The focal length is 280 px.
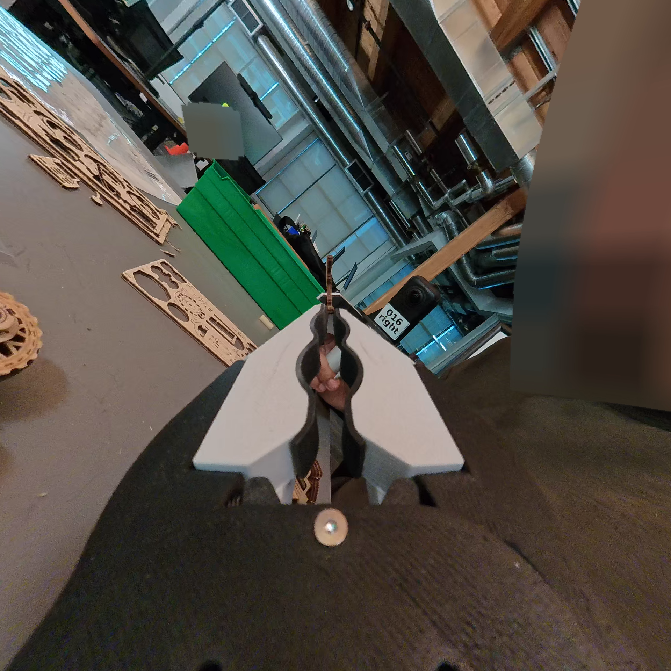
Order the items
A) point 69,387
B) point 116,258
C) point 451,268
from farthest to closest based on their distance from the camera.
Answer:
point 451,268
point 116,258
point 69,387

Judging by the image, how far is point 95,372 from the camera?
147 mm

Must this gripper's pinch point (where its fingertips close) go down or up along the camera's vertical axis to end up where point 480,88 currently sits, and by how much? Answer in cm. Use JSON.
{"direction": "up", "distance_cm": 183.5}

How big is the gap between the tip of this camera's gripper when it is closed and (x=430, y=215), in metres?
5.08

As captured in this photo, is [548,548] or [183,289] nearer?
[548,548]

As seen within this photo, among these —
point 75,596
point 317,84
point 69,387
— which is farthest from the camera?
point 317,84

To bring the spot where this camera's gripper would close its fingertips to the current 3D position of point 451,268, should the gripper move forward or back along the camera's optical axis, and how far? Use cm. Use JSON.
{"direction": "forward", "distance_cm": 415.8}

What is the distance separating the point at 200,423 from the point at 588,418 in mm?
285

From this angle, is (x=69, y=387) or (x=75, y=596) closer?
(x=75, y=596)

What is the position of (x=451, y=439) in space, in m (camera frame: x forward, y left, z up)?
(0.070, -0.029, -0.026)

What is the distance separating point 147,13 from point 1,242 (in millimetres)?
3198

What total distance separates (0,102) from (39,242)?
17.0 cm

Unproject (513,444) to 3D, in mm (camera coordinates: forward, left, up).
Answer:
(243, -154, -94)

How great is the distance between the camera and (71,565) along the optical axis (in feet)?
0.30

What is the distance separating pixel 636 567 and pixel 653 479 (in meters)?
0.06

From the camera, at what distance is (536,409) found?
259mm

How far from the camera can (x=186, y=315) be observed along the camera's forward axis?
26.0 cm

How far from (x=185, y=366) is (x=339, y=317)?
0.15m

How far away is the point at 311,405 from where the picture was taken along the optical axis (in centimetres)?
7.9

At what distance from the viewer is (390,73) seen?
3926 millimetres

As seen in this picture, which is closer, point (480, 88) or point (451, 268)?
point (480, 88)

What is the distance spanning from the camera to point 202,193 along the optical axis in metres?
0.45

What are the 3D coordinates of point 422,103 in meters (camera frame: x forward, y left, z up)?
(3.823, -1.179, 3.149)

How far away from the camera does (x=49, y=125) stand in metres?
0.28

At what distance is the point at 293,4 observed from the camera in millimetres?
3865

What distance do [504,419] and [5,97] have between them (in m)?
0.54

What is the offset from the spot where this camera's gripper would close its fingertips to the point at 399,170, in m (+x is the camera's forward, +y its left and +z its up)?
(4.338, -1.023, 2.620)
